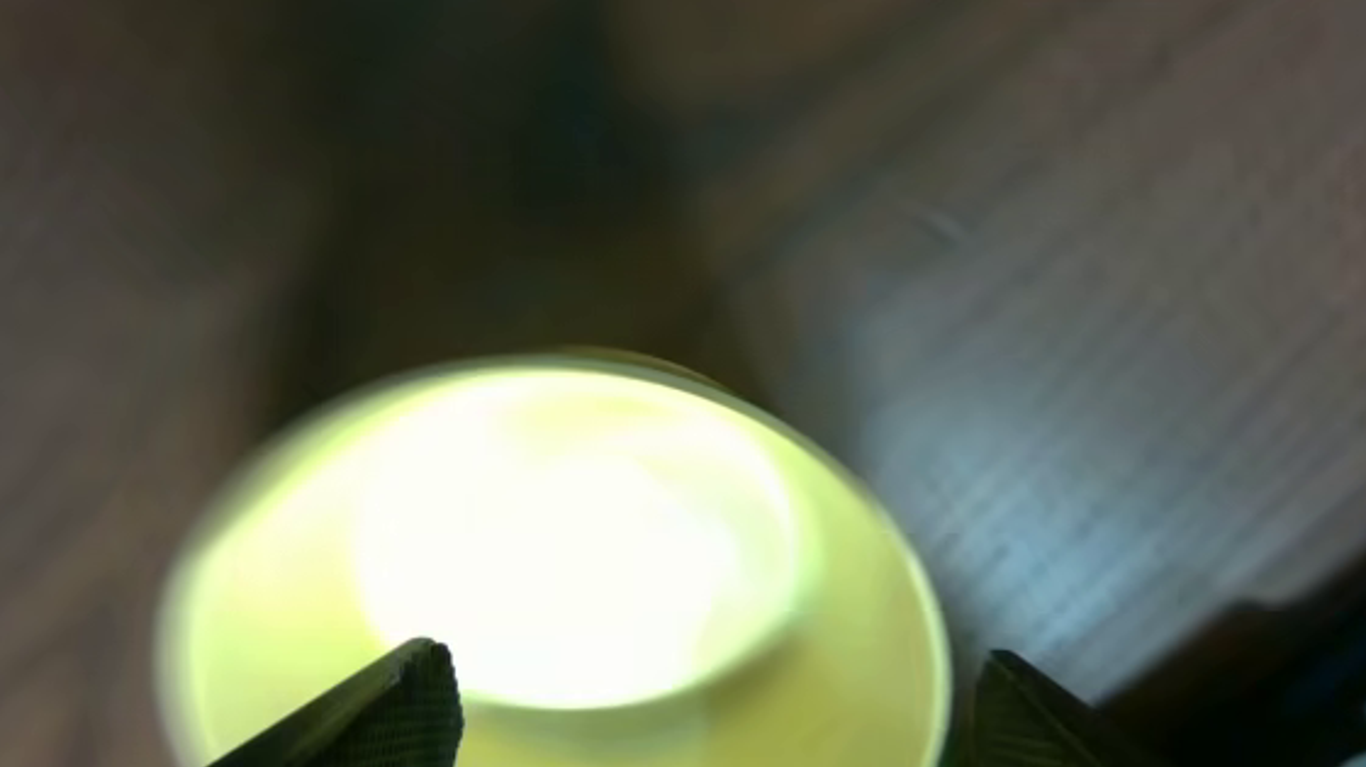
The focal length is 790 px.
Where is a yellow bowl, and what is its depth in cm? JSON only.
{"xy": [751, 751], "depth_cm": 17.4}
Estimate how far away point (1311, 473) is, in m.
0.163
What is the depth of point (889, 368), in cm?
15.2
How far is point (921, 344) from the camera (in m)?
0.151
